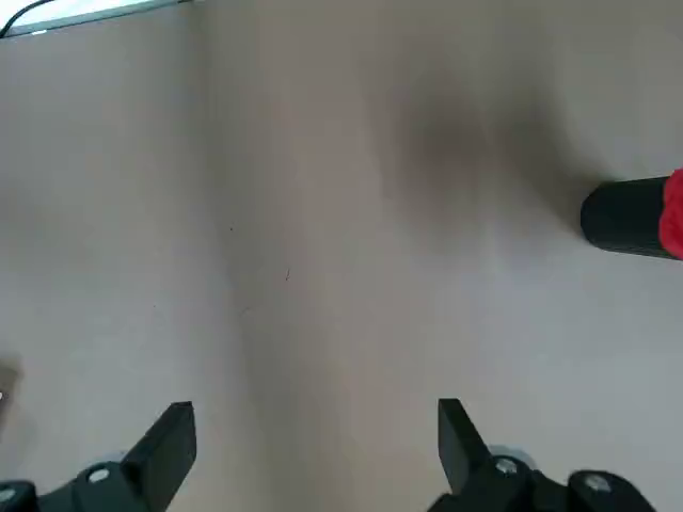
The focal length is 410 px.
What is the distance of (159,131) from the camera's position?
1.815 ft

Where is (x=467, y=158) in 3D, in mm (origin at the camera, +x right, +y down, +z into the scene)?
(170, -136, 561)

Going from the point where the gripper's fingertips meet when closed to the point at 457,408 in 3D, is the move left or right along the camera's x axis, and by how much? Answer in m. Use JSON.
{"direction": "right", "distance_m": 0.045}

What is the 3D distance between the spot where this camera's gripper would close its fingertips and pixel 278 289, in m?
0.428

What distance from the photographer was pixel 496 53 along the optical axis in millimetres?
548

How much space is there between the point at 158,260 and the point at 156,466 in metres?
0.505

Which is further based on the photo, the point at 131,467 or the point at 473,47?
the point at 473,47

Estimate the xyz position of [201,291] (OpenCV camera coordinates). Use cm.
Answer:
(-19.7, 4.7, 57.5)

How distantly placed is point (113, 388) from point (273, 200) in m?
0.355

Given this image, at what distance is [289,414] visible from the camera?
0.594 meters

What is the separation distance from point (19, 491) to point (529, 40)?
653mm

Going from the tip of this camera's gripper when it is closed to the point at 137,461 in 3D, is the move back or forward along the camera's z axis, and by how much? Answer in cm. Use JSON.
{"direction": "back", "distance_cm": 4.9}

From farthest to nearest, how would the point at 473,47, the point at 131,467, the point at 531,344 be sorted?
1. the point at 531,344
2. the point at 473,47
3. the point at 131,467

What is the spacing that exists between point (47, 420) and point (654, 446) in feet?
2.901

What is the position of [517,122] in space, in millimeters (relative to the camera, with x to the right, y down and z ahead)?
(236, -184, 557)

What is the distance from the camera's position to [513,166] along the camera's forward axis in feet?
1.847

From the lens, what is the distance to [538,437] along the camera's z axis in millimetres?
601

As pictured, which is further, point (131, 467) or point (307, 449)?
point (307, 449)

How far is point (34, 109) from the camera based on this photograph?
21.60 inches

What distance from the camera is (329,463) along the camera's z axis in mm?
602

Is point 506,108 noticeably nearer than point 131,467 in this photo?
No

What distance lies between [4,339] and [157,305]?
22.2 cm

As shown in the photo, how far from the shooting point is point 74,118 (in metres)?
0.550

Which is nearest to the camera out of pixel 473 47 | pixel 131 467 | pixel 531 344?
pixel 131 467

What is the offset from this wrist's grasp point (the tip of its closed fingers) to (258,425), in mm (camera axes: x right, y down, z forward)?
(-113, 187, 439)

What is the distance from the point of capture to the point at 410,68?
1.799 ft

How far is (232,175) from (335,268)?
0.189 metres
